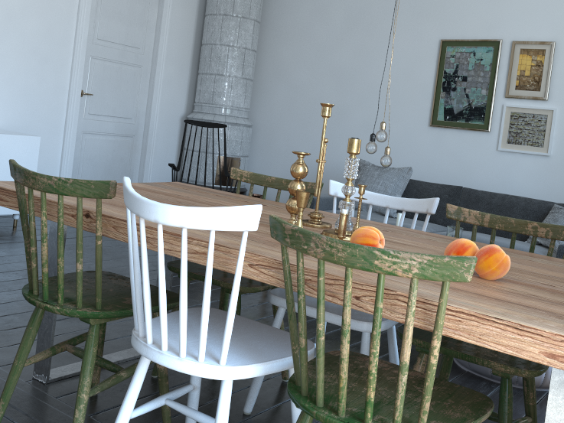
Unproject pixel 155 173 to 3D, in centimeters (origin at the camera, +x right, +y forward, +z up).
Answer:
(-134, 711, 41)

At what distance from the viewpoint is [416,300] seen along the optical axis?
1.39m

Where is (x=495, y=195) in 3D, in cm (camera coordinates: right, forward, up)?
(176, 566, 14)

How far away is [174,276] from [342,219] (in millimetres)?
2631

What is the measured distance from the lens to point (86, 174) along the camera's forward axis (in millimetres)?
6416

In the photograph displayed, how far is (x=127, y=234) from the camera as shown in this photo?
1.85 metres

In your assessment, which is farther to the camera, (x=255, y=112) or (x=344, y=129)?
(x=255, y=112)

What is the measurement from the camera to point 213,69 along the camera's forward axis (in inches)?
274

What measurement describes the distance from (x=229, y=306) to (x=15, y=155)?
3.99m

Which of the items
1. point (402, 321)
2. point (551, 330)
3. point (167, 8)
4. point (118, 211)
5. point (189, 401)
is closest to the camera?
point (551, 330)

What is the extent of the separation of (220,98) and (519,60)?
2940 mm

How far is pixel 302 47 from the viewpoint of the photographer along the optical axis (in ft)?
23.2

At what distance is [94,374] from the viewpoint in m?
2.41

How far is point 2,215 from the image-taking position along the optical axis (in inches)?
223

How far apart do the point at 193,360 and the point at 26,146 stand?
156 inches

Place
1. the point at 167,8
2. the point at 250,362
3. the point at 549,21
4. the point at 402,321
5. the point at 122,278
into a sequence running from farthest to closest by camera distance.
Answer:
1. the point at 167,8
2. the point at 549,21
3. the point at 122,278
4. the point at 250,362
5. the point at 402,321

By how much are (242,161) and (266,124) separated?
528 mm

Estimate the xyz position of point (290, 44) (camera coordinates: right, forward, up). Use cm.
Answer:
(9, 715, 180)

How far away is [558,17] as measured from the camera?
18.5 feet

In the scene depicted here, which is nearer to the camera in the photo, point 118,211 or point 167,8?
point 118,211

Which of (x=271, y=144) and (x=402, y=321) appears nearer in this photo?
(x=402, y=321)

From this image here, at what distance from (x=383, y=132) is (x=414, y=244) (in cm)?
222

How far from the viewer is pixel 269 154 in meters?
7.35
